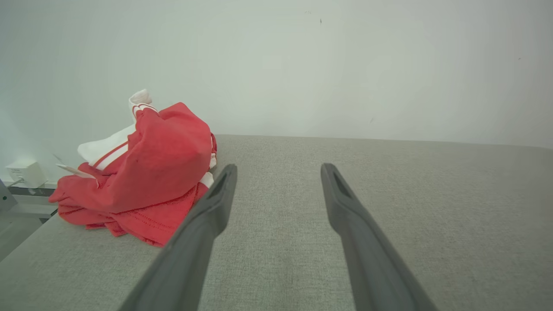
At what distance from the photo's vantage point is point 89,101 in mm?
601

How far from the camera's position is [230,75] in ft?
1.857

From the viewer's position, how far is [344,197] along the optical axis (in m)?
0.084

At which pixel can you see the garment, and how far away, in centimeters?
(151,172), 19.4 centimeters

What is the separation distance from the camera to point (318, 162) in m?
0.359

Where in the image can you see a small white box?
(23, 172)

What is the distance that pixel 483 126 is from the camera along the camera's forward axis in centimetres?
61.9

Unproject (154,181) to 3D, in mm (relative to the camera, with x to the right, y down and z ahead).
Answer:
(-121, 17, 201)

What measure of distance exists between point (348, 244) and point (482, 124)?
827 millimetres

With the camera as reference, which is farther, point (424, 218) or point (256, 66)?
point (256, 66)

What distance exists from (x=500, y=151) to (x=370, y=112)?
30.1 cm

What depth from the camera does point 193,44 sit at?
53.1 cm

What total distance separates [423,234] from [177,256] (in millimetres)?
266

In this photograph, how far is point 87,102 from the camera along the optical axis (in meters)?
0.602

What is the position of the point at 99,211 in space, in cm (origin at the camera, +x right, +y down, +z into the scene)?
(-19.2, 5.0, 21.5)

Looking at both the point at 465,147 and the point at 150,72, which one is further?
the point at 150,72

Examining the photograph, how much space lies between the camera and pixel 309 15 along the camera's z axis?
499 millimetres

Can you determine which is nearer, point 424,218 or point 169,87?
point 424,218

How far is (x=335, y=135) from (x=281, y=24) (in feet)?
1.109
